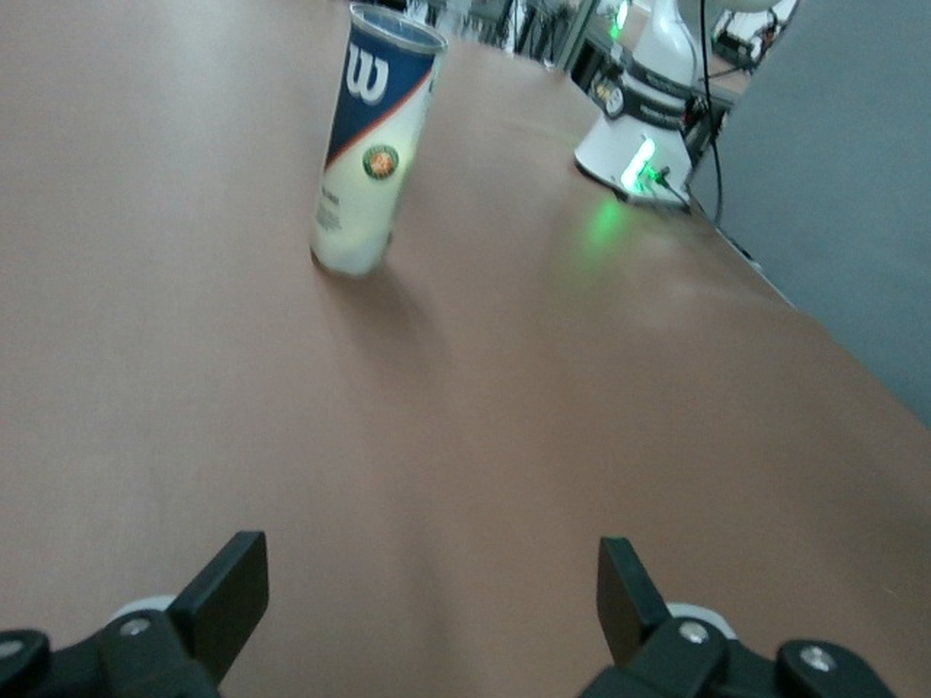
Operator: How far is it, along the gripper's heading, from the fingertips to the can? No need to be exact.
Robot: About 12 in.
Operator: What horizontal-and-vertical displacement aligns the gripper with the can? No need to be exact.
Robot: Left by 3 in, then up by 8 in.
